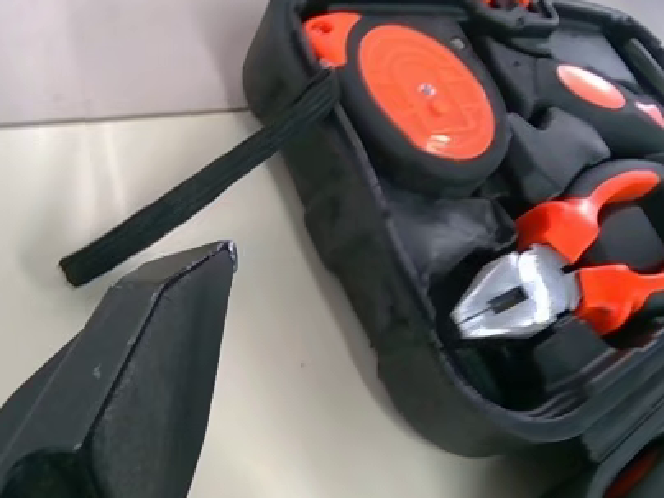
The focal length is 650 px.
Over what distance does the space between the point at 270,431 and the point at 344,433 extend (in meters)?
0.018

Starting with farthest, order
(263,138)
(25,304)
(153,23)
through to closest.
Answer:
1. (153,23)
2. (263,138)
3. (25,304)

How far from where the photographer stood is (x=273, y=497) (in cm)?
13.4

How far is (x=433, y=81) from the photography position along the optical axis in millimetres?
178

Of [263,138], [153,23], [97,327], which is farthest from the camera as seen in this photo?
[153,23]

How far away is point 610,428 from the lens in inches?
5.86

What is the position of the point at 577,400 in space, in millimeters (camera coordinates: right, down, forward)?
(60, 37, 154)

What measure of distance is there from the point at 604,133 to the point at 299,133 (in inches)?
5.18

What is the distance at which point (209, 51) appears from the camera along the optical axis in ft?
0.622

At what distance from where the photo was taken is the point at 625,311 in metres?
0.181

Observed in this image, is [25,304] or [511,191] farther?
[511,191]

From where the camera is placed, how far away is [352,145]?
151 mm

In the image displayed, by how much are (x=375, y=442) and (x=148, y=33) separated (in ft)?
0.405

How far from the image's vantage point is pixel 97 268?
13.6cm

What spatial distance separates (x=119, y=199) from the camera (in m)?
0.150

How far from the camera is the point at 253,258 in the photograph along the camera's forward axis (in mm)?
160

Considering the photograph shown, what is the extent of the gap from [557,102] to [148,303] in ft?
0.600

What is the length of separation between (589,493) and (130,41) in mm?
159

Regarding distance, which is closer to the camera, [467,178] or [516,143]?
[467,178]

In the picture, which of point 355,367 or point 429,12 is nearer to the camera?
point 355,367

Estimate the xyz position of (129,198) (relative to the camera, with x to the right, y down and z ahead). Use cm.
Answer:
(-4.5, -1.2, 15.1)

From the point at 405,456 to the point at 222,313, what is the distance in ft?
0.237

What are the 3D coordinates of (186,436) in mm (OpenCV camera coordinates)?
(-18, 23, 84)
